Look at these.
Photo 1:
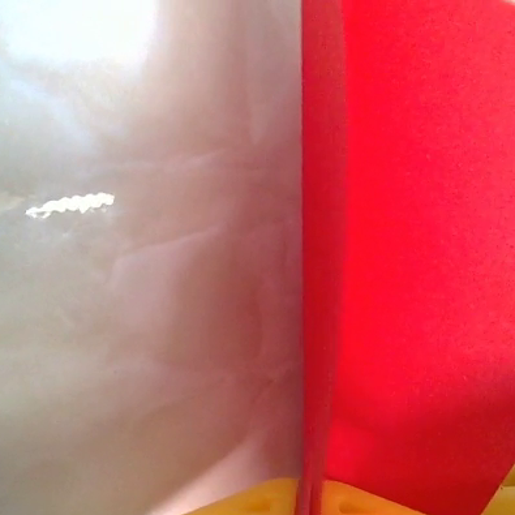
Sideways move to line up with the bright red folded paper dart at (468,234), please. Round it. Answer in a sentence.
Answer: Compared with the fingertips, the bright red folded paper dart at (468,234) sits off to the side by 3 cm to the right.
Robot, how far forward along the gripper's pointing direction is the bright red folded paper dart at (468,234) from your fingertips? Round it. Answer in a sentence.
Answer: Along where the gripper points, the separation between its tips and the bright red folded paper dart at (468,234) is 2 cm.
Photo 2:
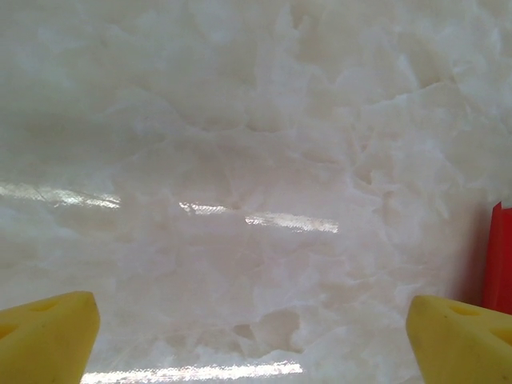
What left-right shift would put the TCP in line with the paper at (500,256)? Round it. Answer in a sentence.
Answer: Centering the tool tip on the paper at (500,256) calls for a sideways translation of 17 cm to the right.
